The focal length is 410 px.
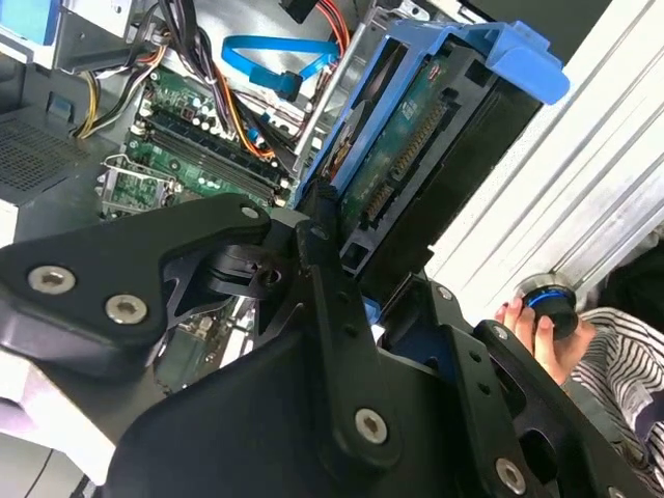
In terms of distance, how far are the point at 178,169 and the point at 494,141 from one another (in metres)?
0.371

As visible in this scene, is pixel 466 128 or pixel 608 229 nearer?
pixel 466 128

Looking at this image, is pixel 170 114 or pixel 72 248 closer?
pixel 72 248

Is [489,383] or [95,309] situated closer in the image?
[95,309]

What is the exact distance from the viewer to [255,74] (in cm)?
20.6

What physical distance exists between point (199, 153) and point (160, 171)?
1.92 inches

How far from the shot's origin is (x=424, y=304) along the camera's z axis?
0.399 ft

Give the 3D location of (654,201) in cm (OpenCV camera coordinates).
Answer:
(34.5, -4.8, 43.3)

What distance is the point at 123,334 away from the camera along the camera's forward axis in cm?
6.2

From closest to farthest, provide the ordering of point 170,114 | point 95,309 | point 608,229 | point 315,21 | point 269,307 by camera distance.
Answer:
point 95,309, point 269,307, point 315,21, point 170,114, point 608,229

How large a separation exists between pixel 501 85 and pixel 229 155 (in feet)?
1.074

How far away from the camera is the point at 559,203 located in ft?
1.440

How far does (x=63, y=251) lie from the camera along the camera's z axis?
70 millimetres

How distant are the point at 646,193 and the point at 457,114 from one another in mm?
445

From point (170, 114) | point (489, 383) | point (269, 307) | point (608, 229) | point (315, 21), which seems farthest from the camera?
point (608, 229)

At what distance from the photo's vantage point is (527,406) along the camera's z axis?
10.0cm

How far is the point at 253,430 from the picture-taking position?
62 millimetres

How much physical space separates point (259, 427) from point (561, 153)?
0.445 meters

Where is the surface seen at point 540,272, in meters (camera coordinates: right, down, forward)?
(0.247, 0.030, 0.482)

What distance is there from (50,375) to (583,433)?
0.103 m

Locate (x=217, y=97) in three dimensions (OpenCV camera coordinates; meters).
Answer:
(-0.089, -0.119, 0.325)

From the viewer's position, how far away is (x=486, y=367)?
0.297 feet

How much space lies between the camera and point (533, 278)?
48.1 centimetres
